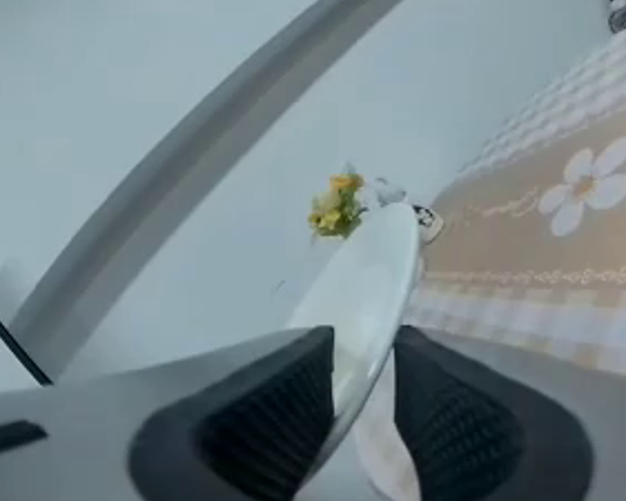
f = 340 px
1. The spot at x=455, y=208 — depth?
Approximately 84.4 cm.
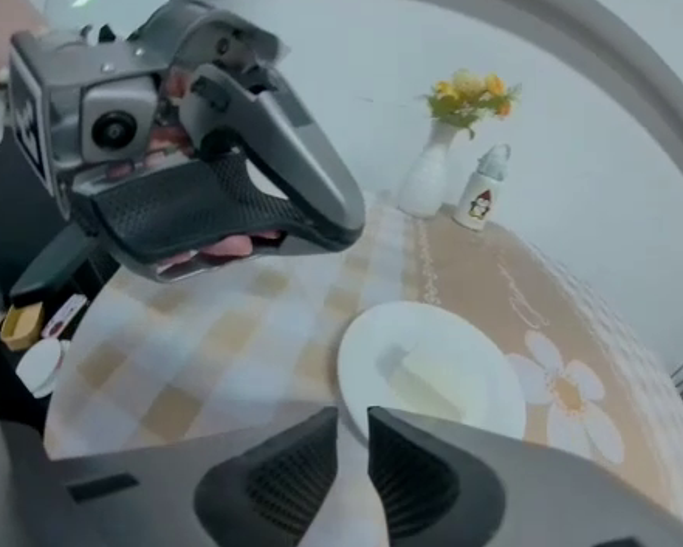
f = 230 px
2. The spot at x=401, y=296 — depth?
Approximately 24.7 cm.
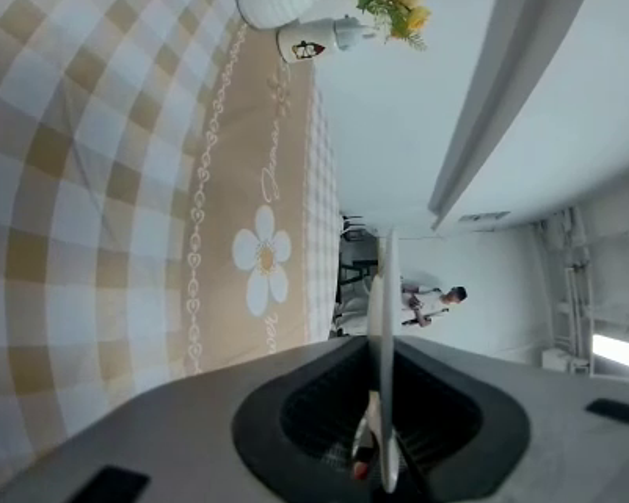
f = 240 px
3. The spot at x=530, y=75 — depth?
Approximately 43.0 cm.
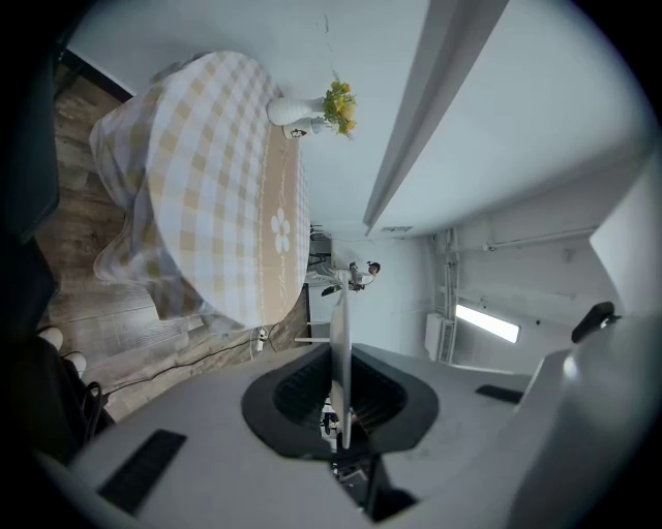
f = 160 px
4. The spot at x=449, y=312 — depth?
Approximately 260.5 cm.
